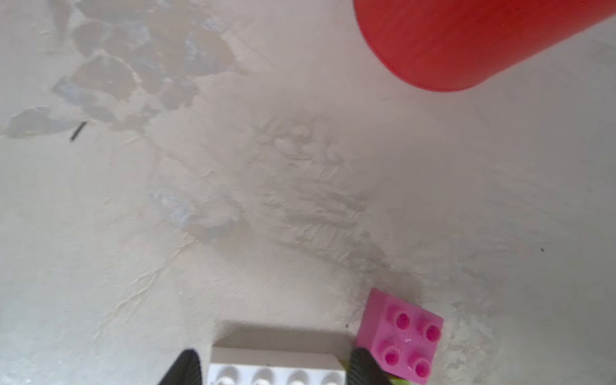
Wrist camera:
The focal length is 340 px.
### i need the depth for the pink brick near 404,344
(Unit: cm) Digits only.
17

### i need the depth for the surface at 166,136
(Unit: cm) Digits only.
17

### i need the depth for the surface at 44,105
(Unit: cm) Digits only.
16

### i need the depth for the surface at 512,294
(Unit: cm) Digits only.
21

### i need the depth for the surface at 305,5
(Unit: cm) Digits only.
19

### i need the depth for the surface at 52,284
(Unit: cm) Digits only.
16

